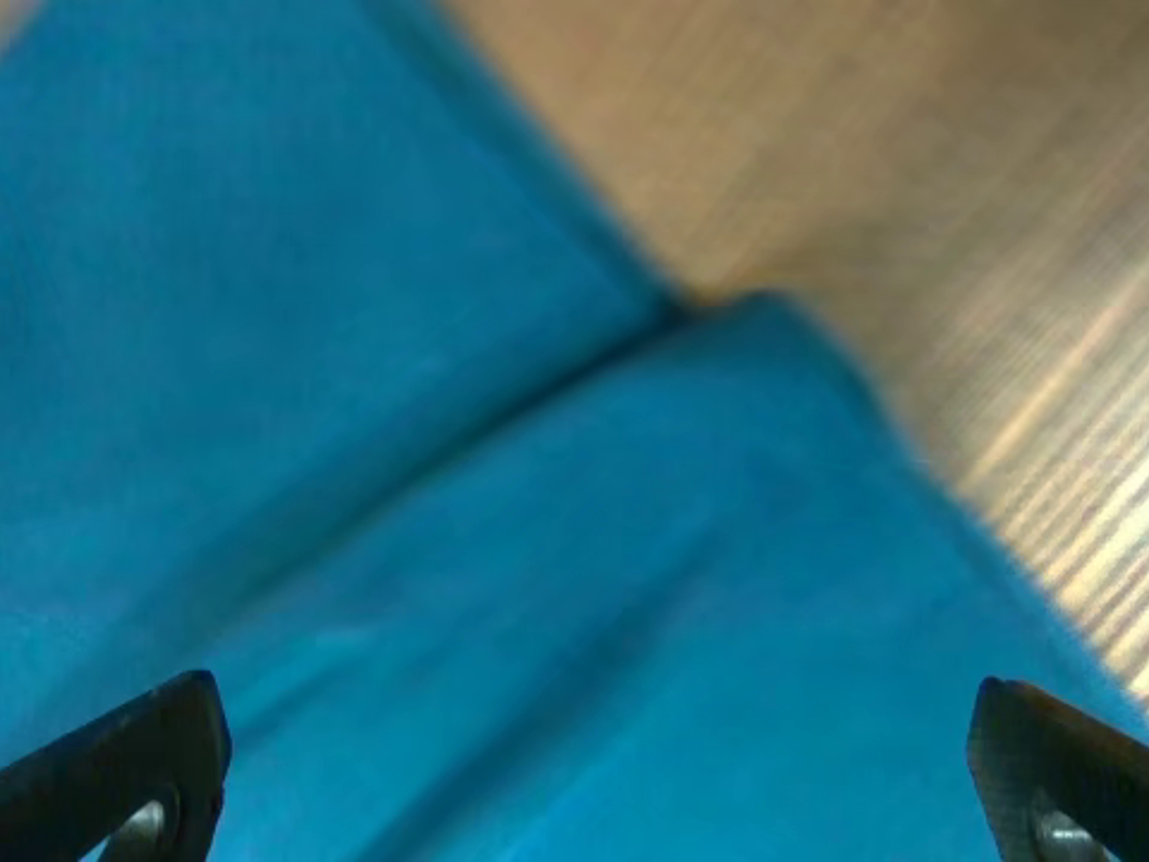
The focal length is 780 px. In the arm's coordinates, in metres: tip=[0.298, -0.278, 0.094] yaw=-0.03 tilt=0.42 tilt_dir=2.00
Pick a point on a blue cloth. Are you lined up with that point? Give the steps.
Blue cloth: pixel (317, 434)
Going straight down, the gripper lands at: (695, 545)
Error right in the picture ~ -0.106 m
Error up in the picture ~ 0.026 m
Picture right, in the arm's axes = (cos(yaw), sin(yaw)) = (cos(-0.03), sin(-0.03)) = (1.000, -0.030)
Picture up, in the arm's axes = (-sin(yaw), cos(yaw)) = (0.030, 1.000)
Move = error right * picture right + error up * picture up = -0.106 * (1.000, -0.030) + 0.026 * (0.030, 1.000) = (-0.105, 0.029) m
New position = tip + move = (0.298, -0.278) + (-0.105, 0.029) = (0.193, -0.249) m
Distance to move = sqrt((-0.105)**2 + 0.029**2) = 0.109 m
Lined up (within 0.02 m)? 0.109 >= 0.02, so no
